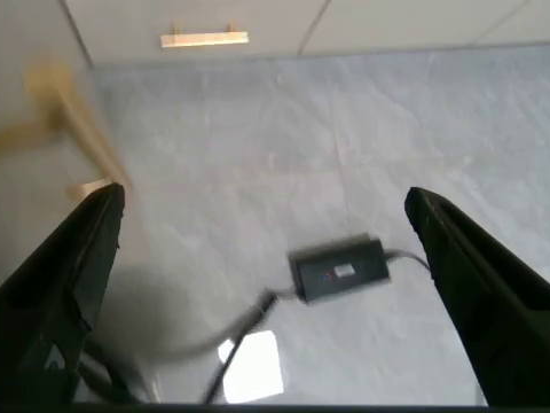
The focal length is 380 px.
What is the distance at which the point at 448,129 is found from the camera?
3.349ft

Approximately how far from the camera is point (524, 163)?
108.0 cm

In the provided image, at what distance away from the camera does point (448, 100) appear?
1.03 metres

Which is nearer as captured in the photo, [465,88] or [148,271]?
[148,271]

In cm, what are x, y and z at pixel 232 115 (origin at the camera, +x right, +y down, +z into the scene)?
(-10.0, -20.7, 84.7)

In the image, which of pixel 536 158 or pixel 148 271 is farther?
pixel 536 158

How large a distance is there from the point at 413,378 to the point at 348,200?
0.44 meters

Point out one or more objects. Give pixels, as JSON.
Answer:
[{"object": "cable", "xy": [337, 266]}]

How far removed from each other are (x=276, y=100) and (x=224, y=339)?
1.802 ft

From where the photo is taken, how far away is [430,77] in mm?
1014

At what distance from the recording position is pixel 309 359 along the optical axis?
2.739 feet

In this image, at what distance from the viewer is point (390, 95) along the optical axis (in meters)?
0.98

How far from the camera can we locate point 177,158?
30.91 inches

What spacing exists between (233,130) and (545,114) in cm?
89.6

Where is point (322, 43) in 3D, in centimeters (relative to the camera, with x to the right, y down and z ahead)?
(10.2, -36.3, 84.4)

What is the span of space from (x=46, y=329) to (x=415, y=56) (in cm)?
110.3

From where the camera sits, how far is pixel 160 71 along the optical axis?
0.81 meters
